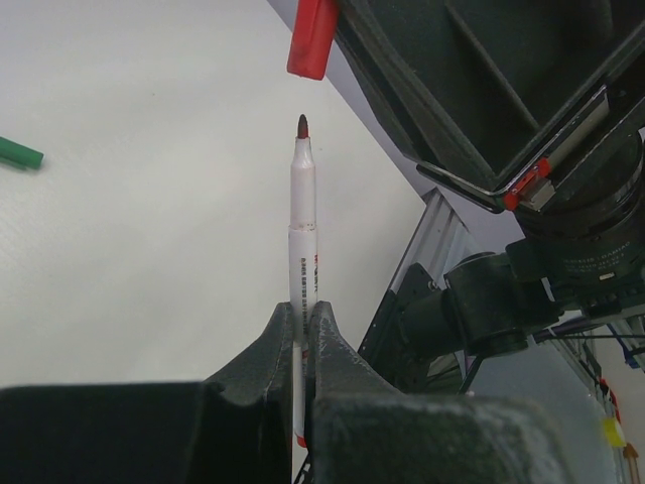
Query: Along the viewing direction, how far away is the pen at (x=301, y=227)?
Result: Close to 0.13 m.
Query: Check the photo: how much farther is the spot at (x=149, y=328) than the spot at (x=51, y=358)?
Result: Just about 0.04 m.
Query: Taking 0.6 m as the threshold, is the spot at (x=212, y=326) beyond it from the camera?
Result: Nope
